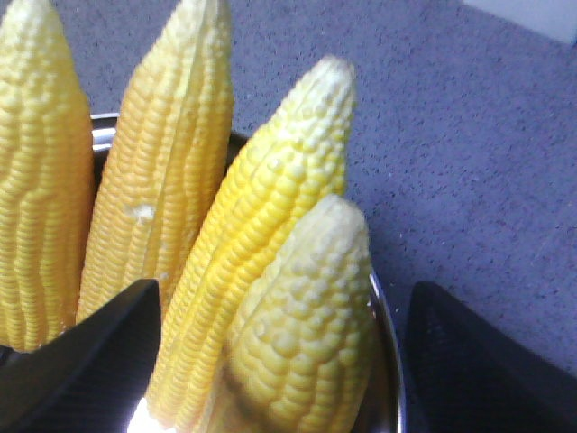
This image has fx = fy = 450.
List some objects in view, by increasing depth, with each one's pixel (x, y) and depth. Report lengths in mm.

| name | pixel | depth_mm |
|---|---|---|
| yellow corn cob | [299, 346] | 109 |
| yellow corn cob | [297, 159] | 136 |
| yellow corn cob | [164, 170] | 165 |
| yellow corn cob | [47, 184] | 168 |

